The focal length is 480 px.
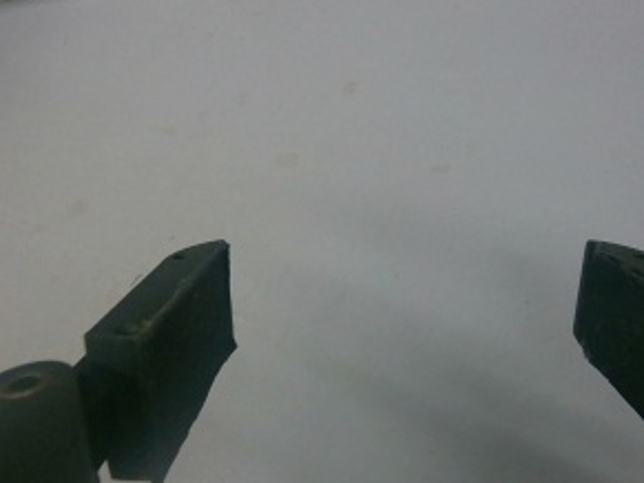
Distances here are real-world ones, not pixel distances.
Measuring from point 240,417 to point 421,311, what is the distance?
0.060 m

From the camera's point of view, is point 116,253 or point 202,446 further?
point 116,253

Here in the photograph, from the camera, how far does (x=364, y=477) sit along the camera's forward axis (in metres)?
0.121

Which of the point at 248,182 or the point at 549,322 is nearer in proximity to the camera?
the point at 549,322

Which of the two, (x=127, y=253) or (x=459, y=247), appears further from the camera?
(x=127, y=253)

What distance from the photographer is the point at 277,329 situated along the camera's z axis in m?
0.150

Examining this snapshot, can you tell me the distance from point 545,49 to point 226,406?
17.6 cm

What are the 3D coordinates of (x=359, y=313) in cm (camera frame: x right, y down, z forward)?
(1.2, 2.2, 14.6)

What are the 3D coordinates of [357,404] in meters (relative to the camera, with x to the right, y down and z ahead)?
(0.010, 0.045, 0.132)

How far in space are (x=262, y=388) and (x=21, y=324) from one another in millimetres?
96

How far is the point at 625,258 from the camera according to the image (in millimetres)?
82

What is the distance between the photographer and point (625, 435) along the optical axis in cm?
11.1

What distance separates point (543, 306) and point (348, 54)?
0.140 m

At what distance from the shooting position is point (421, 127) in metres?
0.180

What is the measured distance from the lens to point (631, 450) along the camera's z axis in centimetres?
10.9

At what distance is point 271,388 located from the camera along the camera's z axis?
140 mm

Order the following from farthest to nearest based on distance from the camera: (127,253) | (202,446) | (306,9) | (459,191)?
(306,9), (127,253), (459,191), (202,446)

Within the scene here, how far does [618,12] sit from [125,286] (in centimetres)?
22.0

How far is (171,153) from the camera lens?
0.207 m

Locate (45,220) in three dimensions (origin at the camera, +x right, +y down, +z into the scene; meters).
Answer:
(-0.111, -0.009, 0.203)

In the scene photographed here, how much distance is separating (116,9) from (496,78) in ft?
0.747

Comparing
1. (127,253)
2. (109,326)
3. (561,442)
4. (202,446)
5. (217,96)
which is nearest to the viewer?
(109,326)

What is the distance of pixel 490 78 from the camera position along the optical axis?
185mm
